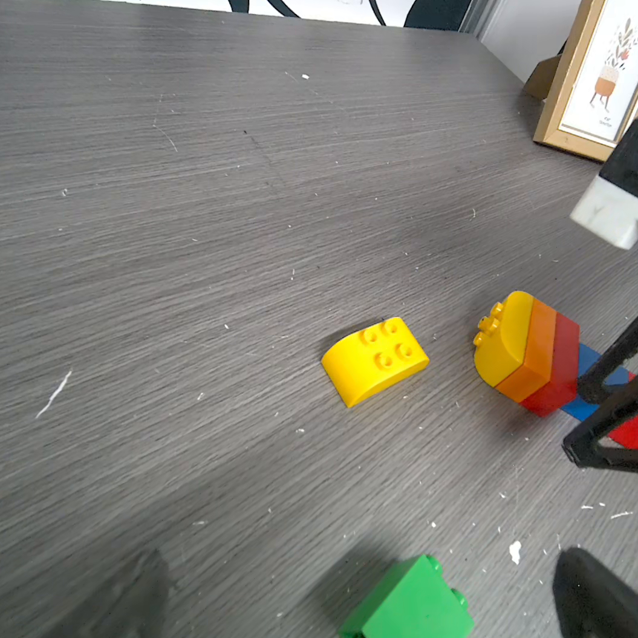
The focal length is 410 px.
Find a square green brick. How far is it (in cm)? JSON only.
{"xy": [406, 632], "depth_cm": 15.2}
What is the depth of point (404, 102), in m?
0.469
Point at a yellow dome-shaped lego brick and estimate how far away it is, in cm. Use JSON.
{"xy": [502, 335], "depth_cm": 25.6}
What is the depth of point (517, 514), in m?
0.233
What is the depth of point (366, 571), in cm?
19.0
